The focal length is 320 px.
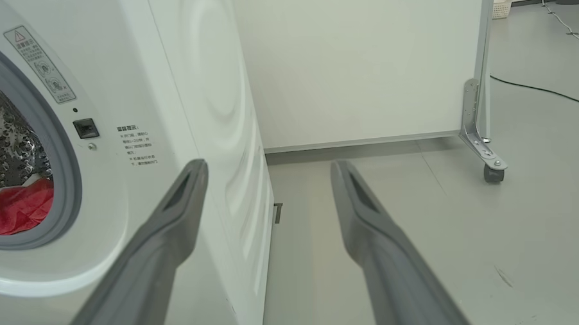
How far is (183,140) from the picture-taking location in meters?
0.33

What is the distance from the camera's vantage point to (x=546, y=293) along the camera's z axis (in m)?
0.61

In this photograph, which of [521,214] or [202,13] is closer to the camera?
[202,13]

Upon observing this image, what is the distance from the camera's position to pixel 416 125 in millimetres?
993

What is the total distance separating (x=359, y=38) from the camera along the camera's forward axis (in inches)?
34.08

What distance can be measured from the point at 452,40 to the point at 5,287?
1.10 metres

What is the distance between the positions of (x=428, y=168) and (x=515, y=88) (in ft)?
2.38

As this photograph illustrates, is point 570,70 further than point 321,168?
Yes

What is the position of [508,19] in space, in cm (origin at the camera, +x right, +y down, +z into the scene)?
(163.3, -107.8, 249.8)

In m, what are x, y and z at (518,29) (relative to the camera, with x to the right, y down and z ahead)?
(1.533, -0.898, 2.236)

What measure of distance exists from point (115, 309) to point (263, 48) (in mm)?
892

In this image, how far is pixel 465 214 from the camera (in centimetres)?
81.2

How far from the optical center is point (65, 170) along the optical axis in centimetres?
33.6

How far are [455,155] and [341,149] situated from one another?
0.35 meters

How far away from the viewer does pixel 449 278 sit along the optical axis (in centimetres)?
66.4

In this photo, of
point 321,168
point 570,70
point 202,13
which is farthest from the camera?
point 570,70

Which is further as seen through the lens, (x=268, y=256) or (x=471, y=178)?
(x=471, y=178)

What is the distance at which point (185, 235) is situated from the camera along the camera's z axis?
0.273 feet

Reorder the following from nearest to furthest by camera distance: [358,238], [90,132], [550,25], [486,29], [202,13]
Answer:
[358,238], [90,132], [202,13], [486,29], [550,25]

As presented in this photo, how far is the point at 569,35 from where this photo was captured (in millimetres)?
1944

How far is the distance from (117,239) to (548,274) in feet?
2.55

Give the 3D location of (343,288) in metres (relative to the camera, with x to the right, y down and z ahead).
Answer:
(0.108, 0.261, 0.668)

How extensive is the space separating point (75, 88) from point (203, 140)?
150 millimetres
